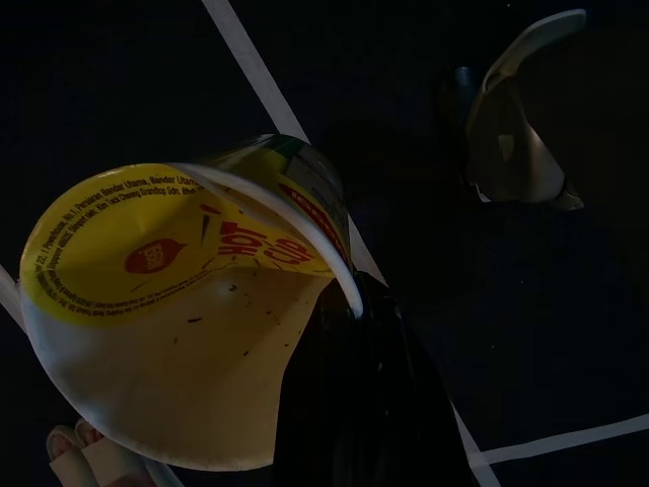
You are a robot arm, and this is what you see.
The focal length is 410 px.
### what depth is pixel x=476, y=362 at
Approx. 0.681 metres

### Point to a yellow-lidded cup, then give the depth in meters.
x=173, y=305, 0.135 metres

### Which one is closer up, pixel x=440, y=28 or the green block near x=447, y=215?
No green block visible

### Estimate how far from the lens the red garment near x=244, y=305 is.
Not in the image

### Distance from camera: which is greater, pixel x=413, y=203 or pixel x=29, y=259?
Pixel x=413, y=203

